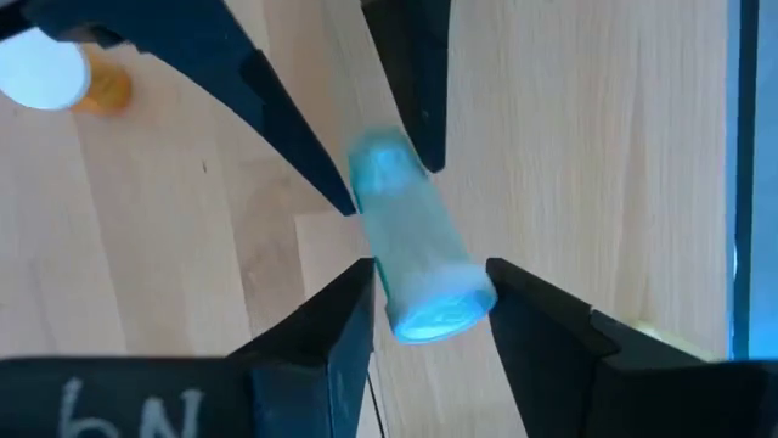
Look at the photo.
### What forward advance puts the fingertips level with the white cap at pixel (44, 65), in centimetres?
13.3 cm

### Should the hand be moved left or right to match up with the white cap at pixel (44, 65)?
left

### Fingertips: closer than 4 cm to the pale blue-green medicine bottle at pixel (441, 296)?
yes

